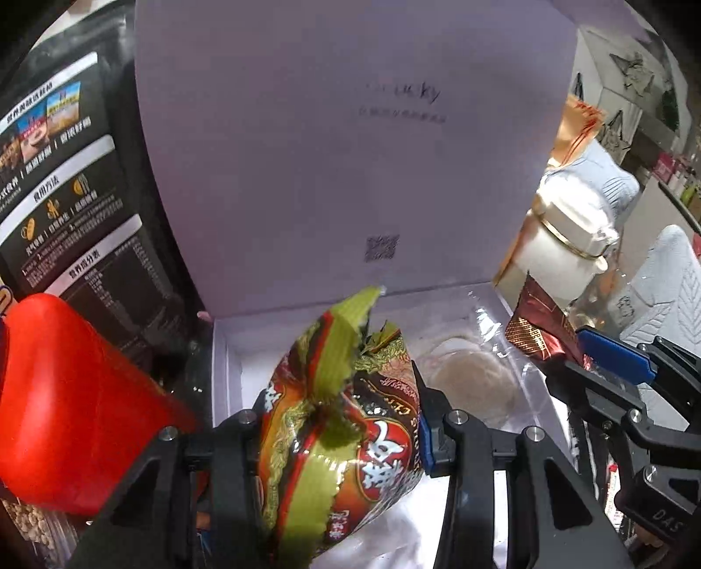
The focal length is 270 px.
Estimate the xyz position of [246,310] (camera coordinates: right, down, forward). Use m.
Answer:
(-0.064, 0.009, 0.159)

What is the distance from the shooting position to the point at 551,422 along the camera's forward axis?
13.6cm

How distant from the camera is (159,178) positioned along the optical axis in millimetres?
85

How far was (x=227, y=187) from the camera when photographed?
0.325ft

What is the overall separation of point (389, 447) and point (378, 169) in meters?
0.108

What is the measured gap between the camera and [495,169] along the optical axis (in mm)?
118

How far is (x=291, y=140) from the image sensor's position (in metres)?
0.091

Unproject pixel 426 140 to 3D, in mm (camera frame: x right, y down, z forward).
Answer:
(34, -69, 102)

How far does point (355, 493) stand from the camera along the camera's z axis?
2.38 inches

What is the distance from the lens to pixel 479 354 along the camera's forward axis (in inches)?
6.52

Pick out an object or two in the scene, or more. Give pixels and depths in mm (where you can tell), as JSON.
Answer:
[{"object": "black printed bag", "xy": [74, 187]}, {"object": "open white box", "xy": [228, 350], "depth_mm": 174}, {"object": "red container", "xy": [74, 407]}]

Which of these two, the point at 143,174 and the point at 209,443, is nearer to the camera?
the point at 209,443

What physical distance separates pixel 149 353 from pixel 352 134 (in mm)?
182

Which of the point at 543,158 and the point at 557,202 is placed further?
the point at 557,202

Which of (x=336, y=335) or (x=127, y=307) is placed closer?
(x=336, y=335)

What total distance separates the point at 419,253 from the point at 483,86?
103 millimetres

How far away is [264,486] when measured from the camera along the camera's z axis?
6.2 cm

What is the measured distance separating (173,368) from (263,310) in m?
0.097
